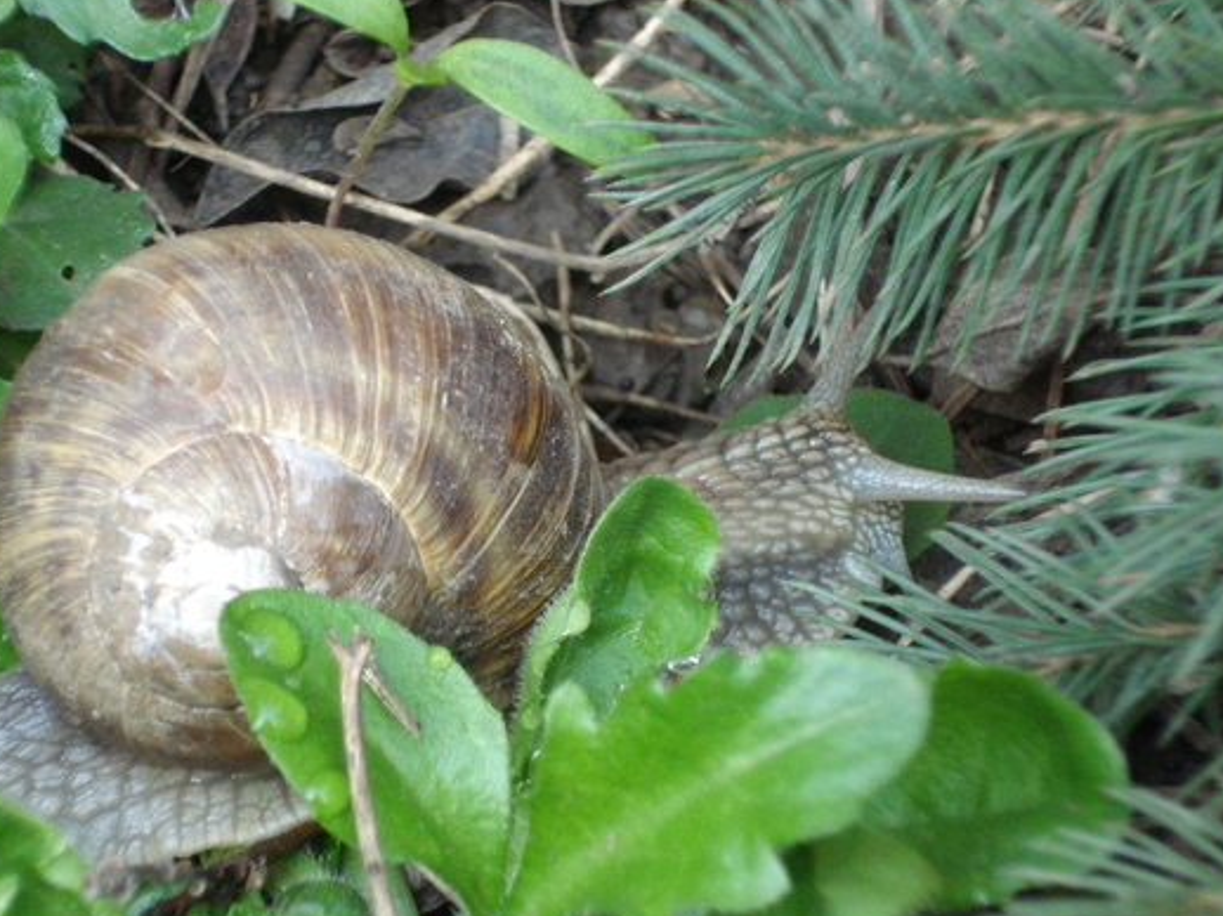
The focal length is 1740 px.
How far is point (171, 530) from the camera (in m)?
0.109
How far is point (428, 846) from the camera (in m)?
0.098
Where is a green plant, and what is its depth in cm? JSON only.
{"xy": [388, 22], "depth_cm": 12.2}
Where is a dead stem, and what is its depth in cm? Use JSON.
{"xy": [369, 832], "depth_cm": 9.3}
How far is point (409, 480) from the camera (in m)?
0.111
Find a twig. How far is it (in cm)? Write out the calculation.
Position in the image: (367, 201)
Edge pixels: (79, 126), (641, 263)
Apparent size = √((641 - 79)² + (263 - 126)²) = 578 px
Physical size ≈ 4.7 cm
Distance = focal length × physical size / apparent size = 1740 × 4.7 / 578 = 14.1 cm
